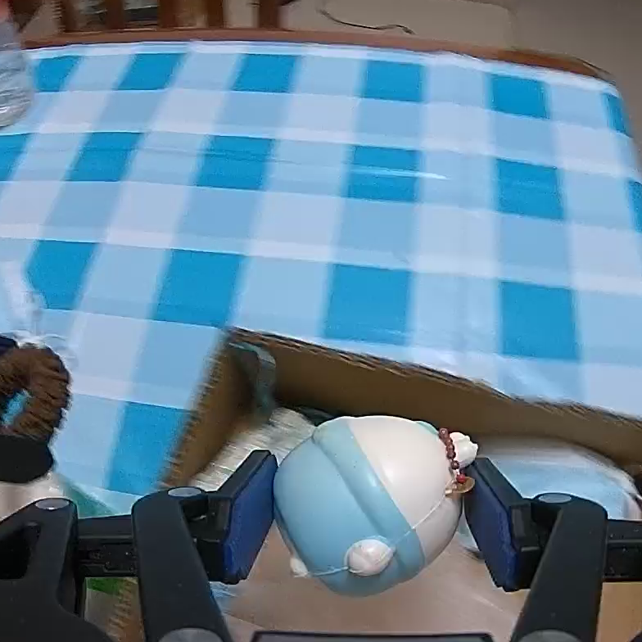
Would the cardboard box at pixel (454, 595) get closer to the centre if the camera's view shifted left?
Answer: no
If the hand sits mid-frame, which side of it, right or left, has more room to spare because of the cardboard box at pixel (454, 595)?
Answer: left
